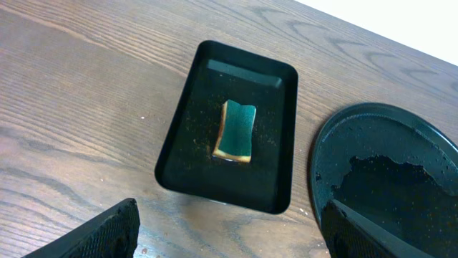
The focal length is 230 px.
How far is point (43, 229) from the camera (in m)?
0.273
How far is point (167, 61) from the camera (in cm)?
41.9
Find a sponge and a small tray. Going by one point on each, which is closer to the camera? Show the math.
Sponge: pixel (232, 147), depth ≈ 34.3 cm
Small tray: pixel (234, 74), depth ≈ 43.5 cm
Comparison: 34.3 < 43.5
Answer: sponge
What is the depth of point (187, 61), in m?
0.429
